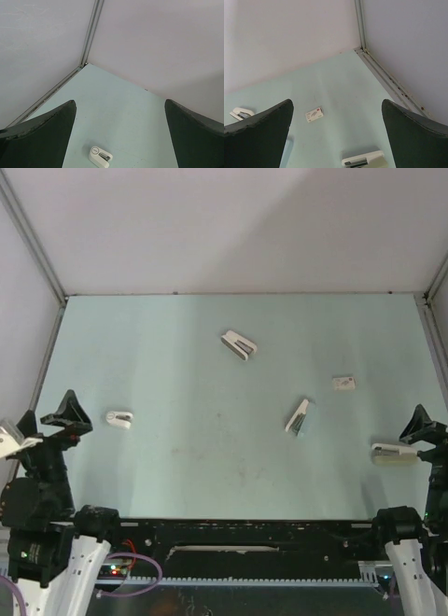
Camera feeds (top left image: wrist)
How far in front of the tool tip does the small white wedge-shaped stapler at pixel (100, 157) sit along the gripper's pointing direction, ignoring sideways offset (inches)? I'd say 1.1 in.
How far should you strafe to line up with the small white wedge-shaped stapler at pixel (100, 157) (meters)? Looks like 0.056 m to the left.
